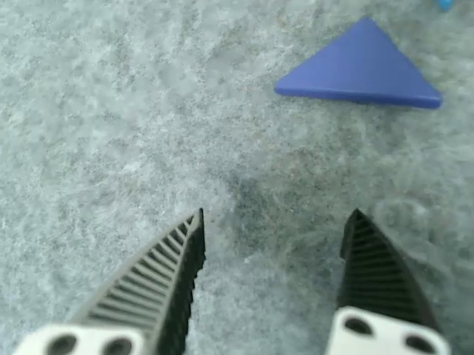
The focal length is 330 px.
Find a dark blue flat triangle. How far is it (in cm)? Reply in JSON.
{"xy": [358, 66], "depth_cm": 12.8}
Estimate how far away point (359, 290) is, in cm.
9.0
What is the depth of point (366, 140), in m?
0.13
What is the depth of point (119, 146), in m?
0.17
